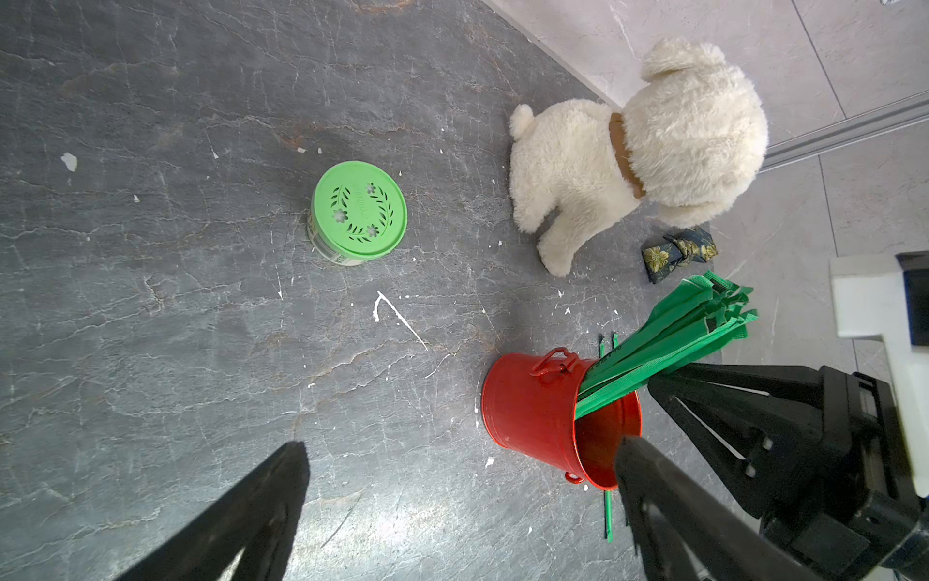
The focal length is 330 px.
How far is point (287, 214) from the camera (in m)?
0.25
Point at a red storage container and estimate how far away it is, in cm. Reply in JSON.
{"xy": [533, 412], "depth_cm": 27.0}
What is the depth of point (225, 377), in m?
0.22
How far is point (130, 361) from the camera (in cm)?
19.4
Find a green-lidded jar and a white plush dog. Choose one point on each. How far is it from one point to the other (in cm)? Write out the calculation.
Green-lidded jar: pixel (358, 211), depth ≈ 23.3 cm
White plush dog: pixel (629, 160), depth ≈ 31.2 cm
Difference in the image plane ≈ 24.2 cm
Depth difference = 31.2 − 23.3 = 7.9 cm
Distance = √(difference in the image plane² + depth difference²) = √(24.2² + 7.9²) = 25.5 cm
